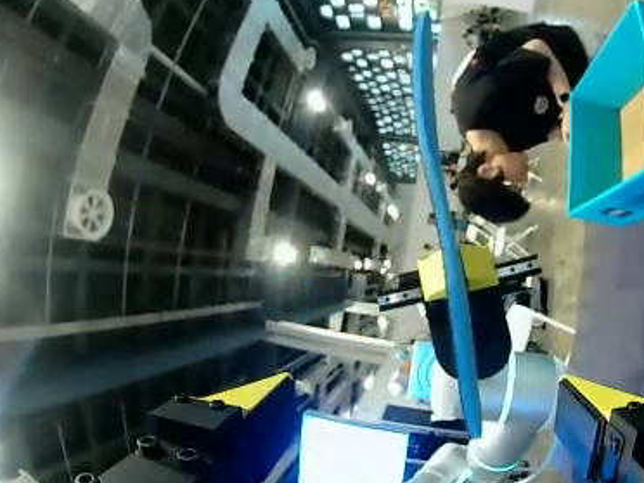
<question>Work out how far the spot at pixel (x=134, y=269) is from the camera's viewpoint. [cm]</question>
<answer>Around 447 centimetres.</answer>
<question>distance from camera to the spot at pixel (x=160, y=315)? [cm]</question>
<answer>Around 495 centimetres.</answer>
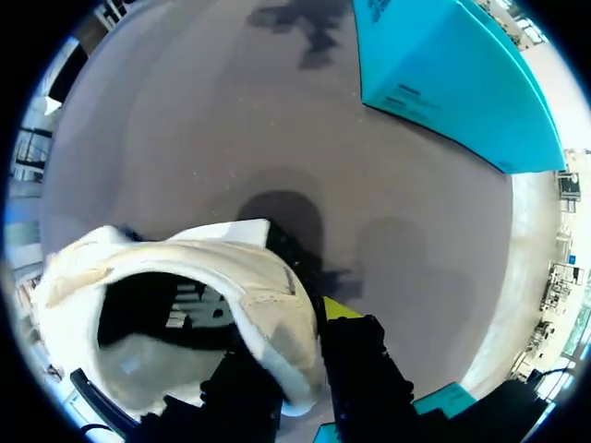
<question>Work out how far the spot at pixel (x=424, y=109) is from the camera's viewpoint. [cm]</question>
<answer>Around 13 centimetres.</answer>
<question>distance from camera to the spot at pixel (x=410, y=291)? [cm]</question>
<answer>Around 17 centimetres.</answer>
